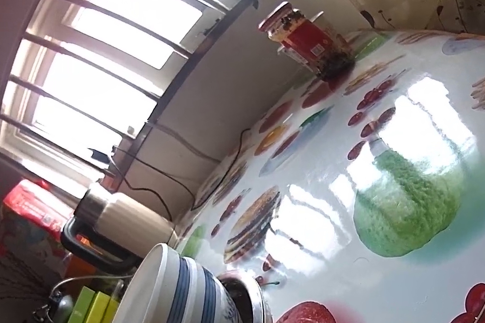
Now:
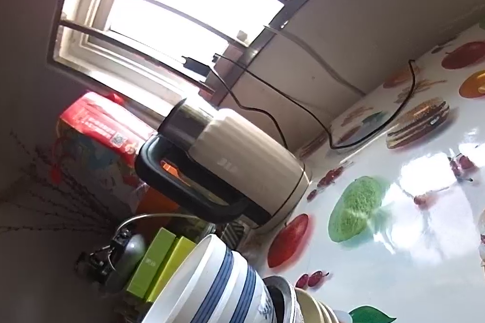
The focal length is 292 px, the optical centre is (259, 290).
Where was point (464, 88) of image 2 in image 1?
[258, 149]
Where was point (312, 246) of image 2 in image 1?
hidden
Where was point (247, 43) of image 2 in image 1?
[134, 136]
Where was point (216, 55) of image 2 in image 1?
[114, 147]
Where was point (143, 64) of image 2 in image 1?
[62, 154]
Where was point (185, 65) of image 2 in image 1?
[92, 156]
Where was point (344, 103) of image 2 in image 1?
[205, 171]
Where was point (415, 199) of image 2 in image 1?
[212, 233]
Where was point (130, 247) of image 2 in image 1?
[62, 304]
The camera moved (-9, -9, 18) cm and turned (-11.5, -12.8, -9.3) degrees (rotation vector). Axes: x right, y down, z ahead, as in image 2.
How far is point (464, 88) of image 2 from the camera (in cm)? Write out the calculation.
In image 1: (258, 149)
Lens distortion: too large to triangulate
Estimated depth ≈ 20.3 cm
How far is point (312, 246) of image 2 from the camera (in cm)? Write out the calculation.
In image 1: hidden, so can't triangulate
Estimated depth ≈ 32.4 cm
